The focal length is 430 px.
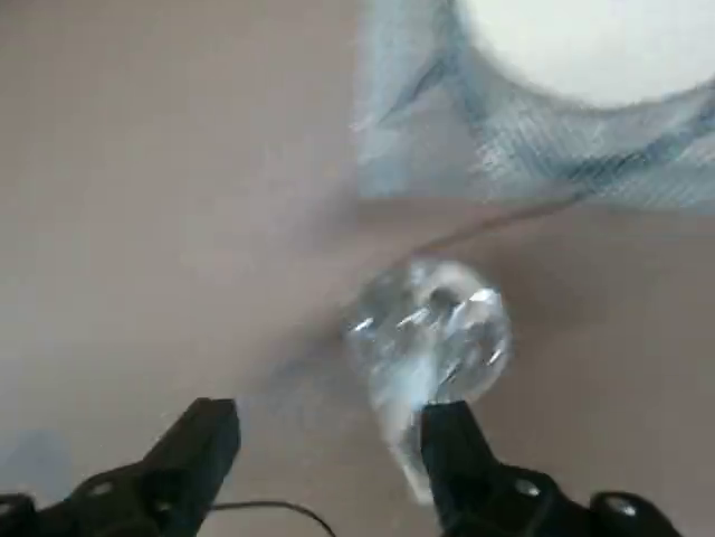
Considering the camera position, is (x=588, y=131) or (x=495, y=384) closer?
(x=588, y=131)

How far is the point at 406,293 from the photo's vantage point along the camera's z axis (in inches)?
10.12

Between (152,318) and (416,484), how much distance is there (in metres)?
0.204

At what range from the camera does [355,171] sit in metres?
0.246

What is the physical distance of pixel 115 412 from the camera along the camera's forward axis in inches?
11.71

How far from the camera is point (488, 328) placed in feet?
0.838

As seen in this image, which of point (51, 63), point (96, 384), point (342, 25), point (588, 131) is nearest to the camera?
point (588, 131)

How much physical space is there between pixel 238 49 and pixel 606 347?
27.0 cm

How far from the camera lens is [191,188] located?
0.850 ft

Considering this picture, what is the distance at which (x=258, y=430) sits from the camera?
288mm

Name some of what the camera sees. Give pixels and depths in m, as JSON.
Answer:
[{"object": "alcohol lamp", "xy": [430, 337], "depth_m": 0.260}]

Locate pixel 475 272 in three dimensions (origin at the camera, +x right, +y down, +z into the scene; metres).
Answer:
(0.066, 0.000, 0.250)

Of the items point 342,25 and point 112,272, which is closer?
point 342,25

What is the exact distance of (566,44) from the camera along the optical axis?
112 mm

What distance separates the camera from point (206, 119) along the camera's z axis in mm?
250

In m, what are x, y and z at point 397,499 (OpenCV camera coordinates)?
(0.024, 0.151, 0.287)

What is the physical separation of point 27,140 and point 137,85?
0.082 m

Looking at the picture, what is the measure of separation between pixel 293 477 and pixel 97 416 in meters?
0.144
